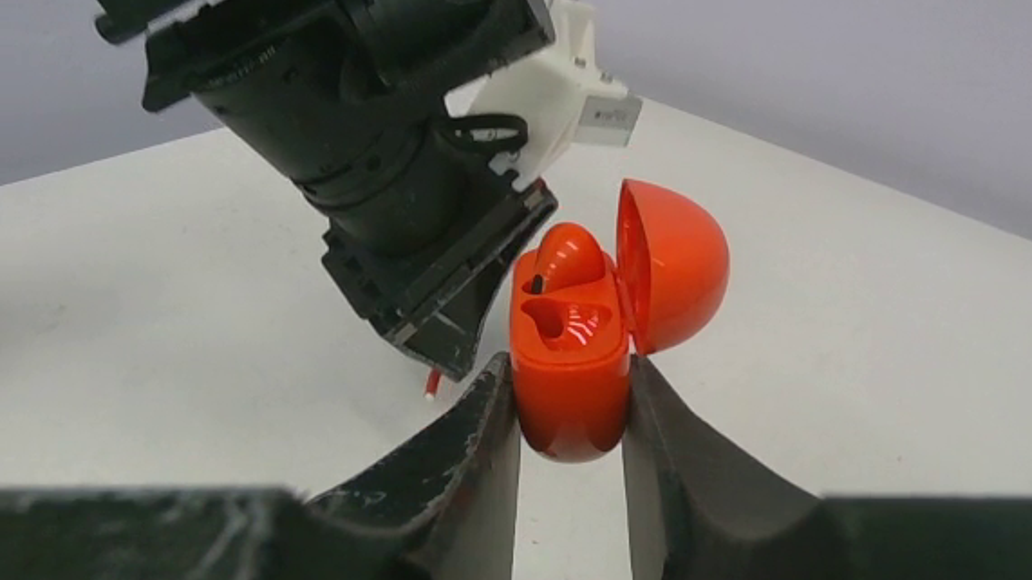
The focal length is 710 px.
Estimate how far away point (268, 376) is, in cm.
40.3
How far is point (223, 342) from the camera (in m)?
0.427
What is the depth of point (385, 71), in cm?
22.5
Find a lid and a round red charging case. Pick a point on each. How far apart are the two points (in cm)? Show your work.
Lid: at (673, 246), depth ~ 11.4 cm
Round red charging case: at (581, 304), depth ~ 12.6 cm
Difference across the image ~ 1.8 cm
Depth difference = 12.6 - 11.4 = 1.2 cm
Straight-line distance = sqrt(difference across the image**2 + depth difference**2) = sqrt(1.8**2 + 1.2**2) = 2.2 cm
